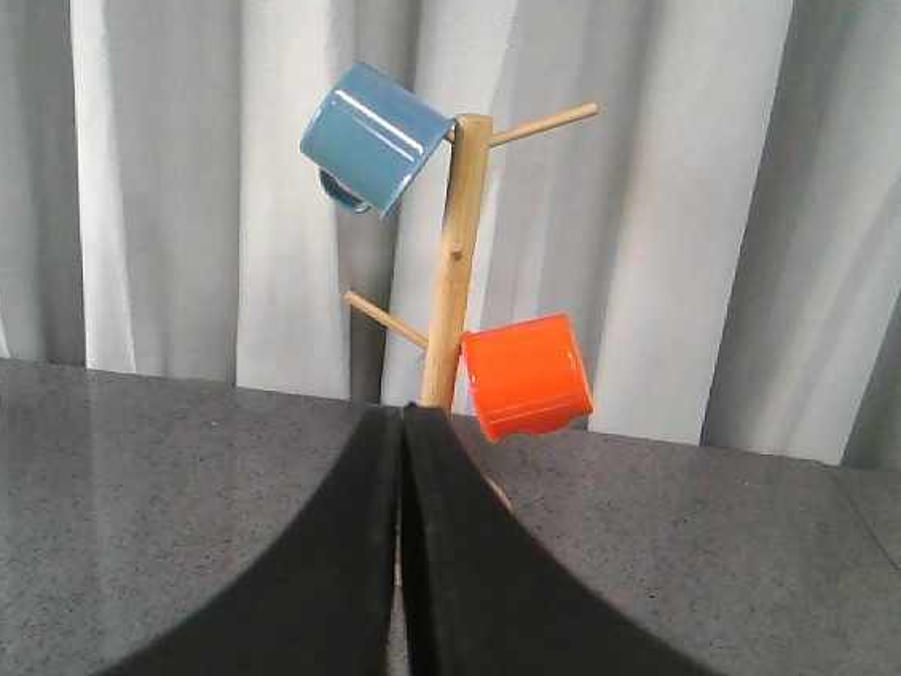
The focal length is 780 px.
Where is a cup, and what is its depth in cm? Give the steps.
Position in the image: (373, 134)
Edges: (319, 107), (414, 175)
Span in pixels = √((414 - 319)² + (175 - 107)²) = 117 px
Actual span ≈ 6.7 cm
Depth = focal length · actual span / span in pixels = 780 · 6.7 / 117 = 44.7 cm
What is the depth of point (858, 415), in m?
0.685
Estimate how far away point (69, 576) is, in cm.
48.5
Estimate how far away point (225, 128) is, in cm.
65.6
